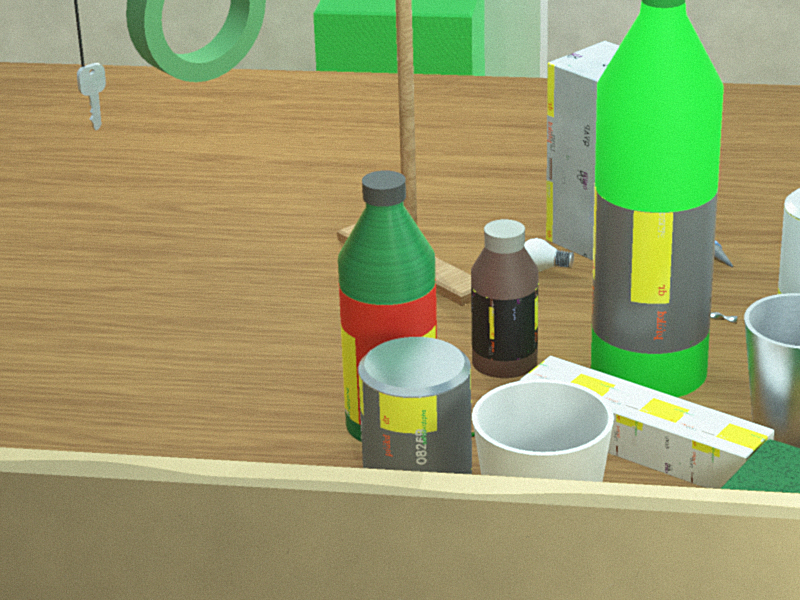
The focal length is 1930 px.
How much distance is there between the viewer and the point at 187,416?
1.428m

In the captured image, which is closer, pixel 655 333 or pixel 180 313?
pixel 655 333

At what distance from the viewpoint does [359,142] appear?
1851mm

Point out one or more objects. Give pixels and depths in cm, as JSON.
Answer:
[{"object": "bulb", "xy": [548, 255], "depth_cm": 159.4}, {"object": "box", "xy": [665, 427], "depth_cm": 133.0}]

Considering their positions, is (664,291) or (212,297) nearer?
(664,291)

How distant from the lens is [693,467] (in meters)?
1.326

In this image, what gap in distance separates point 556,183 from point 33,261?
1.478 feet

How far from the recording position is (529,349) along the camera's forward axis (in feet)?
4.786

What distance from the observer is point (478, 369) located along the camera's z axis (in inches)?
57.94

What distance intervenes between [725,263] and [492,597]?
2.480 ft

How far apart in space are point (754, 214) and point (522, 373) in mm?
341

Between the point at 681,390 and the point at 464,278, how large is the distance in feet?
0.758

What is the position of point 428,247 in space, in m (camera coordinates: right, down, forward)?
(0.020, -0.036, 1.340)

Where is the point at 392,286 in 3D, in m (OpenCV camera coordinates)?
(-0.005, -0.009, 1.320)

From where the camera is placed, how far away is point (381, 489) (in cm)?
88.2

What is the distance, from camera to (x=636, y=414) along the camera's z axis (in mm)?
1345

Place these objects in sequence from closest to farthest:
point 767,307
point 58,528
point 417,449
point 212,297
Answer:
point 58,528 < point 417,449 < point 767,307 < point 212,297

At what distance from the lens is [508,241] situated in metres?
1.418
